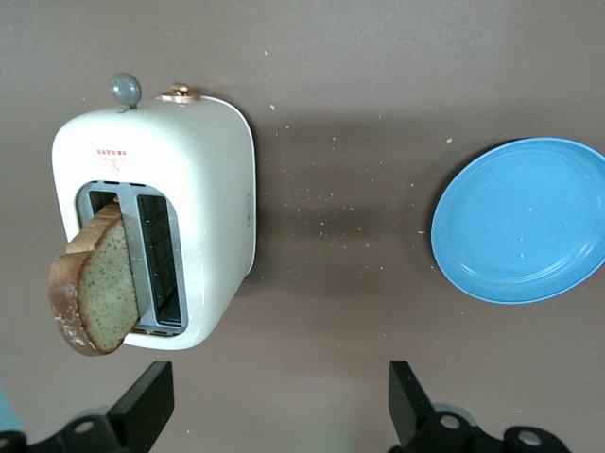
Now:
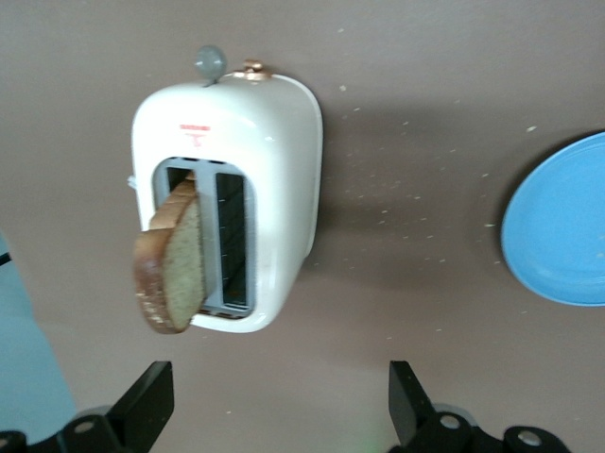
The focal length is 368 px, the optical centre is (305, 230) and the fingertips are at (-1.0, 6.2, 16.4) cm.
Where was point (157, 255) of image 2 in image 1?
[73, 278]
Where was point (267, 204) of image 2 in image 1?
[191, 223]
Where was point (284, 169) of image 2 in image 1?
[204, 189]
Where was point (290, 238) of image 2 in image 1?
[221, 254]
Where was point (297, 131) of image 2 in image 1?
[223, 151]
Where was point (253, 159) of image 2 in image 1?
[174, 180]
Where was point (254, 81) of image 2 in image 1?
[182, 104]
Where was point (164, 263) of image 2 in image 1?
[83, 286]
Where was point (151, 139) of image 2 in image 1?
[70, 164]
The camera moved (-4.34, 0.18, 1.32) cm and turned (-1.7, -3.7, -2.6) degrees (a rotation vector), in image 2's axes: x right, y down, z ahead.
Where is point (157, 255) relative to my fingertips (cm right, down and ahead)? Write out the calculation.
In image 1: (73, 278)
Lens distortion: small
With the camera's turn undone = (73, 278) rotated by (1.7, 3.7, 2.6) degrees = (104, 256)
Disparity in x = 104 - 157 = -53 px
Pixels from centre = 104 - 305 = -201 px
Depth = (focal length * move right - pixels from centre * move ahead) / disparity = (368 * (-4.34) - (-201) * 1.32) / (-53) = (-1597.12 - (-265.32)) / (-53) = -1331.8 / (-53) = 25.1 cm
Right of the camera = (x - centre x) * depth / focal length = (157 - 305) * 25.1 / 368 = -10.1 cm
Down from the camera = (y - centre y) * depth / focal length = (255 - 230) * 25.1 / 368 = 1.7 cm
From the fingertips = (right, down, depth) - fingertips = (-10.1, 1.7, 25.1) - (-1.0, 6.2, 16.4) = (-9.1, -4.5, 8.7) cm
Between the fingers? no
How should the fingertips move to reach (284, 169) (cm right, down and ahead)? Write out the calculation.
In image 1: (204, 189)
Lens distortion: small
With the camera's turn undone = (204, 189) rotated by (1.7, 3.7, 2.6) degrees = (231, 175)
Disparity in x = 231 - 284 = -53 px
Pixels from centre = 231 - 305 = -74 px
Depth = (focal length * move right - pixels from centre * move ahead) / disparity = (368 * (-4.34) - (-74) * 1.32) / (-53) = (-1597.12 - (-97.68)) / (-53) = -1499.44 / (-53) = 28.3 cm
Right of the camera = (x - centre x) * depth / focal length = (284 - 305) * 28.3 / 368 = -1.6 cm
Down from the camera = (y - centre y) * depth / focal length = (169 - 230) * 28.3 / 368 = -4.7 cm
From the fingertips = (right, down, depth) - fingertips = (-1.6, -4.7, 28.3) - (-1.0, 6.2, 16.4) = (-0.6, -10.9, 11.9) cm
Between the fingers? no
